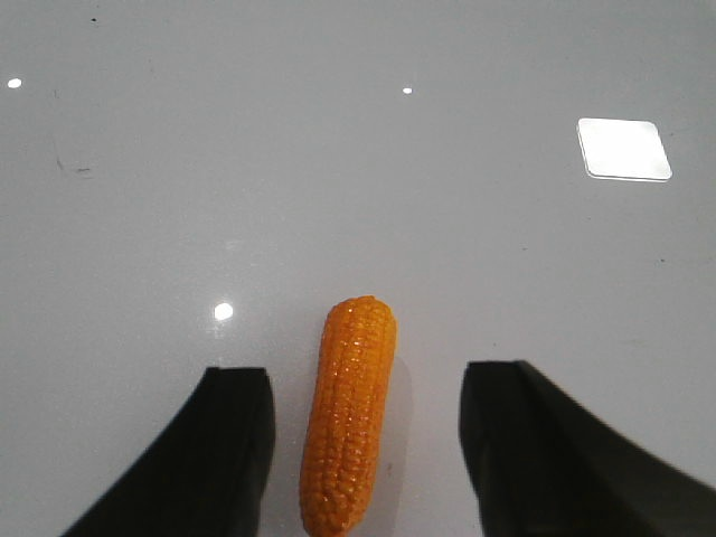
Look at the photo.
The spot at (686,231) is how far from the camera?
0.422 meters
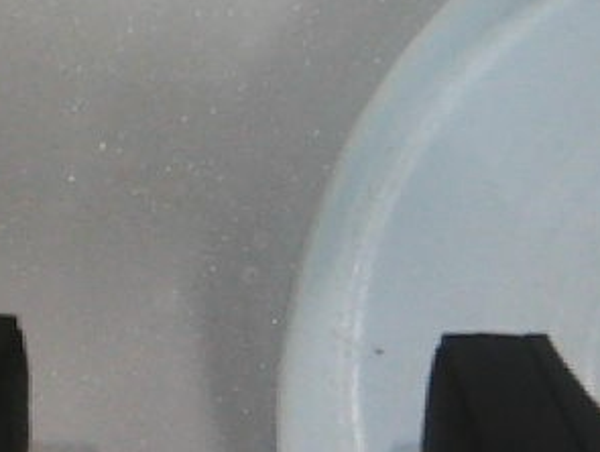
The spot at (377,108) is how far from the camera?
0.178 meters
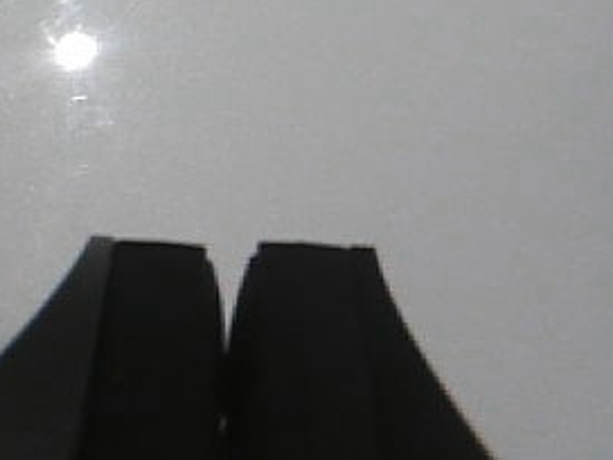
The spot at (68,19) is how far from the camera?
0.378 meters
